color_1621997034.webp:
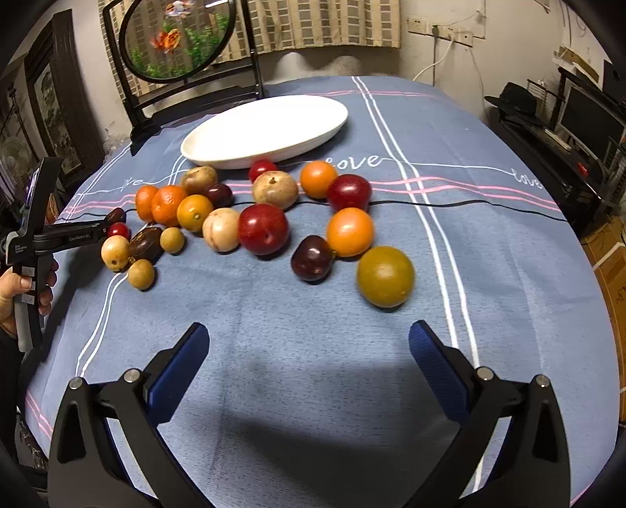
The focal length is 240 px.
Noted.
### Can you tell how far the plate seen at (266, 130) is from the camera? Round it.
about 14 inches

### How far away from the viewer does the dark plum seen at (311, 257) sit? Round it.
about 6 inches

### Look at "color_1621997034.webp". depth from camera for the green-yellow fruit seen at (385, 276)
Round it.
about 5 inches

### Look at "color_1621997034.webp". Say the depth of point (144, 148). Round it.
about 17 inches

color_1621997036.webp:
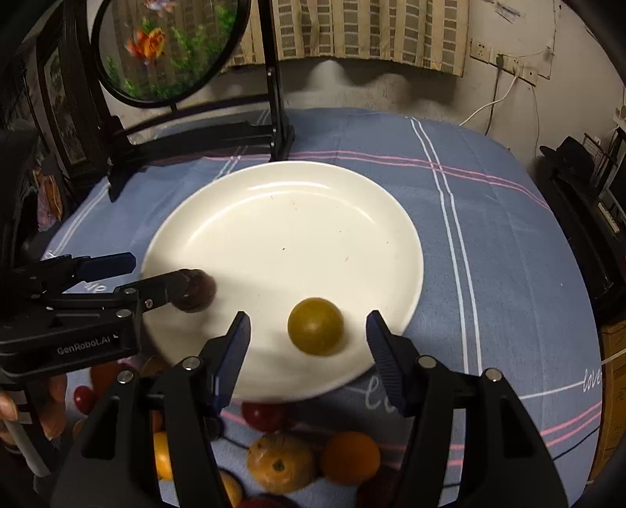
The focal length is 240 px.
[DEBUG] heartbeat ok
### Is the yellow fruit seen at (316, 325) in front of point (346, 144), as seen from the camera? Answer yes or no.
yes

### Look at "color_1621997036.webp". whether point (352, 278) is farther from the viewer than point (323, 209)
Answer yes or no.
no

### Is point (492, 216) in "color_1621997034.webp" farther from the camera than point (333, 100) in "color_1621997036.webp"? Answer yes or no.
no

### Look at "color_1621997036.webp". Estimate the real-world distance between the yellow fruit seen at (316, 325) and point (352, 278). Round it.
about 3 inches

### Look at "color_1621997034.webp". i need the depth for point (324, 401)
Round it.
about 5 inches

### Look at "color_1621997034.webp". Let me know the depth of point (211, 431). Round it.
about 4 inches

